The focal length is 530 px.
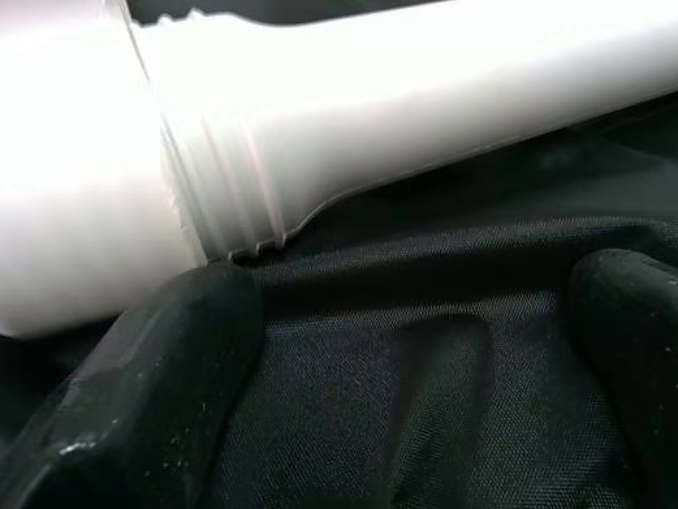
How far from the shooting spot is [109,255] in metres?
0.080

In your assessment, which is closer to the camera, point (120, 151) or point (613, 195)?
point (120, 151)

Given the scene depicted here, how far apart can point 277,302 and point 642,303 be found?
61mm

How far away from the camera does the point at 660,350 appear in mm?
69

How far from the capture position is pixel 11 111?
2.98 inches

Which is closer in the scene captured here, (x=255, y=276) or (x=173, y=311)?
(x=173, y=311)

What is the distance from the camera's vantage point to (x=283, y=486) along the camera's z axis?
0.082 metres

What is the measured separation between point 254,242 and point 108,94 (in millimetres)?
33

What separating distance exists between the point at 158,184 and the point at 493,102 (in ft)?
0.202

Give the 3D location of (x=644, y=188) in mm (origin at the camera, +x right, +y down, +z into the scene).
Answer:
(67, -14, 110)

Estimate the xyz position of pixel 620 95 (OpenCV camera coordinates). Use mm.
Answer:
(62, -35, 111)

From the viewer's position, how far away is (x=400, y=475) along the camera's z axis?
0.271 feet

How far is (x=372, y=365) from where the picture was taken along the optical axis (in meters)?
0.096

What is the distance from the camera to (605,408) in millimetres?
87

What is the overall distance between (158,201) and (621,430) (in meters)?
0.082

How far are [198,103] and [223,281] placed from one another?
26 mm

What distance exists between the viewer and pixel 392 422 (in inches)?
3.47

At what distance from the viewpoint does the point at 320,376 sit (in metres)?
0.093

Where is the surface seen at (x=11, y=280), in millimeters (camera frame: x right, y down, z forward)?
(-46, 4, 75)

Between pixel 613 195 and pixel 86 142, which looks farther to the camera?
pixel 613 195

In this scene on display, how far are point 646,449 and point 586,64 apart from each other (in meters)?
0.072
